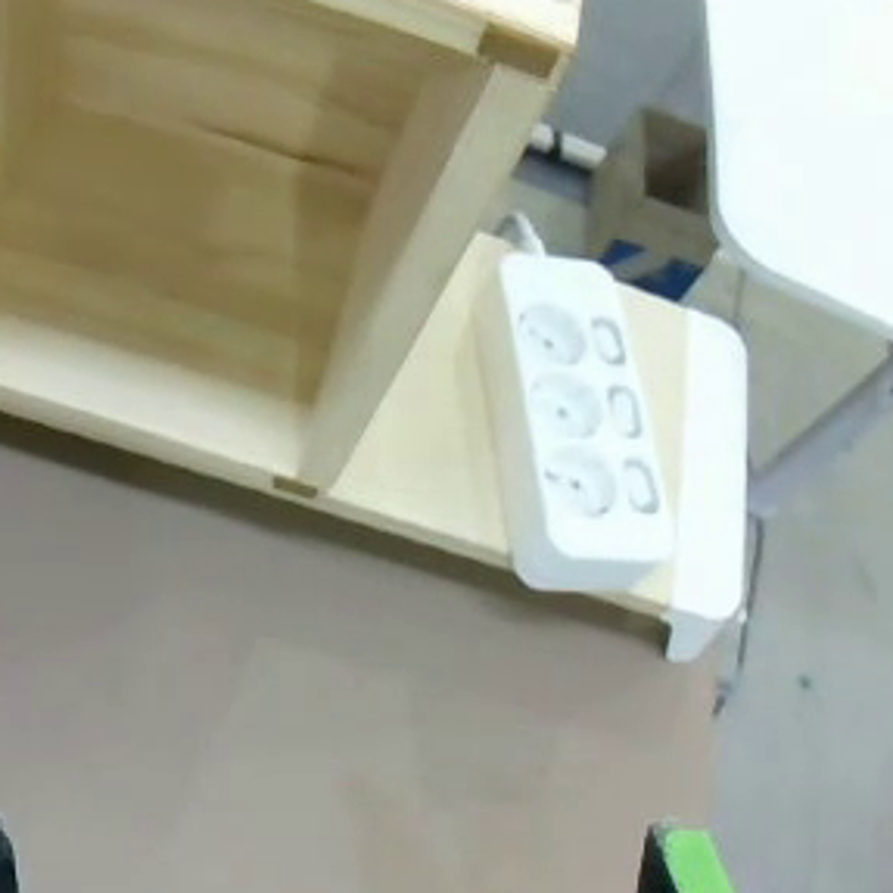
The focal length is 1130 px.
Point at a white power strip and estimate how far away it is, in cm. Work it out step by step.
Position in the image: (567, 396)
Edge pixels: (495, 434), (649, 408)
Size in pixels = √((649 - 495)² + (434 - 408)²) = 156 px
Physical size ≈ 8.1 cm
Depth = focal length × physical size / size in pixels = 1130 × 8.1 / 156 = 58.7 cm
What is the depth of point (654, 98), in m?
2.04
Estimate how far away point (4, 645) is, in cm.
52.5
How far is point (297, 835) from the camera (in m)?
0.52
